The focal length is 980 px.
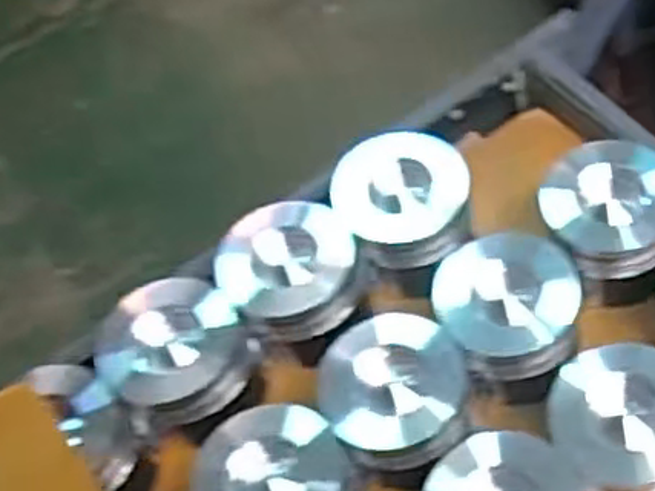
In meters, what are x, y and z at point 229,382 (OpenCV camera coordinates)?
(-0.080, 0.116, 0.842)

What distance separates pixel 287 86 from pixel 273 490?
1339 millimetres

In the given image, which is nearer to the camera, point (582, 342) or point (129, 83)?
point (582, 342)

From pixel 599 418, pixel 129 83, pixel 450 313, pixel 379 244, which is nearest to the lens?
pixel 599 418

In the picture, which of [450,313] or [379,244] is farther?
[379,244]

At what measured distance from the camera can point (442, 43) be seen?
2073mm

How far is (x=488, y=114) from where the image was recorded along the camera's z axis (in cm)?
97.4

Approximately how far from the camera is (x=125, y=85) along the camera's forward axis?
1.999 m

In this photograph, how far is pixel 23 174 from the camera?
1.990m

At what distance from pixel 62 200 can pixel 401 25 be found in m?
0.749

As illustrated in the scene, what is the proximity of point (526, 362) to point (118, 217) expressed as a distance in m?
1.267

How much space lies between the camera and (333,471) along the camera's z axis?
77.1 centimetres

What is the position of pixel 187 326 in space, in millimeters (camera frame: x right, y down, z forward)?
(-112, 67, 837)

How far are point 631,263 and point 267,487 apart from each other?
0.353 m

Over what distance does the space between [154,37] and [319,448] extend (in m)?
1.371

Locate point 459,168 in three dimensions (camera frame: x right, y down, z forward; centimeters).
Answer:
(11.4, -6.7, 84.7)

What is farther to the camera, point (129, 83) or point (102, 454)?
point (129, 83)

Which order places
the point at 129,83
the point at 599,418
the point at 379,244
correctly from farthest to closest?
the point at 129,83 > the point at 379,244 > the point at 599,418

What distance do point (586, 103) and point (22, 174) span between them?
51.70 inches

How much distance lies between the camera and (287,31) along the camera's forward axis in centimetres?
200.4

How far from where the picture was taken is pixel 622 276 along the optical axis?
0.818m

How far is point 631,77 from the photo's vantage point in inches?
64.52

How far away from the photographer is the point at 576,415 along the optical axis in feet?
2.285
